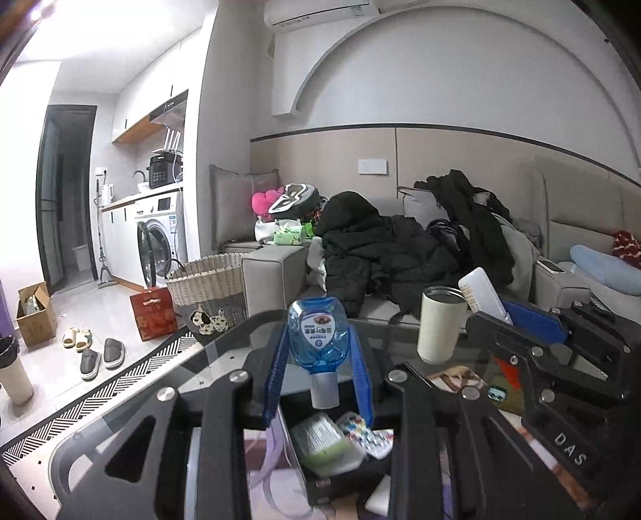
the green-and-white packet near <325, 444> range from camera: 205 mm
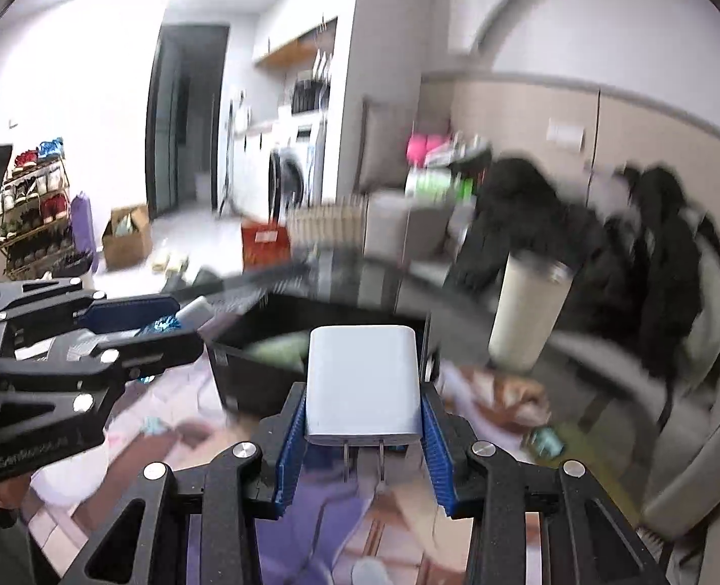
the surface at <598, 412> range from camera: 285 mm
